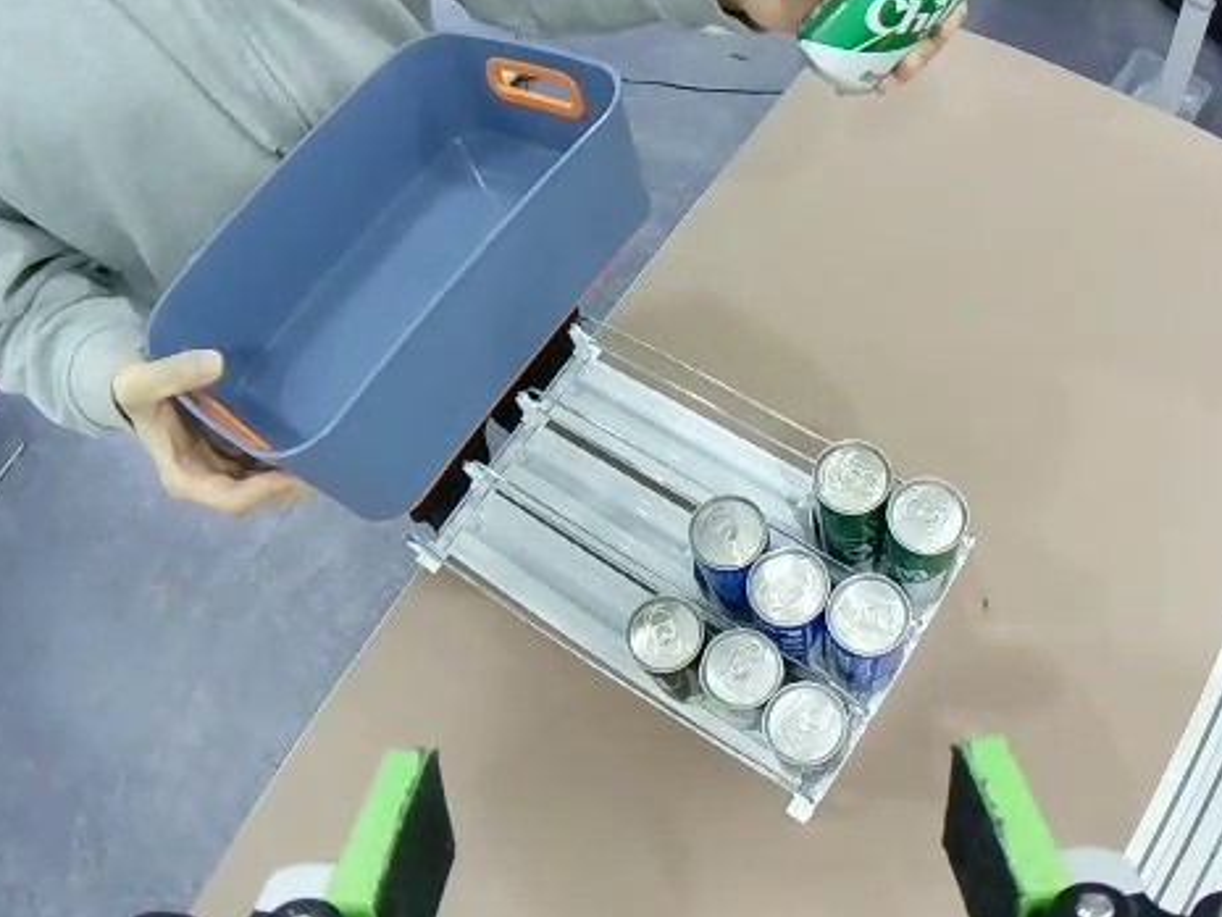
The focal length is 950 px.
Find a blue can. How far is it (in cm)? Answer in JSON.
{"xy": [787, 579], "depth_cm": 57.8}
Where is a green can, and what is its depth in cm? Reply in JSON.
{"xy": [926, 511], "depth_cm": 58.4}
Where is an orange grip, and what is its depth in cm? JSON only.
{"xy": [505, 67], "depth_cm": 61.0}
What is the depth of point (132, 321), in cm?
55.7
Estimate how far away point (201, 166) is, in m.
0.572
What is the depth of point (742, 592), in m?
0.619
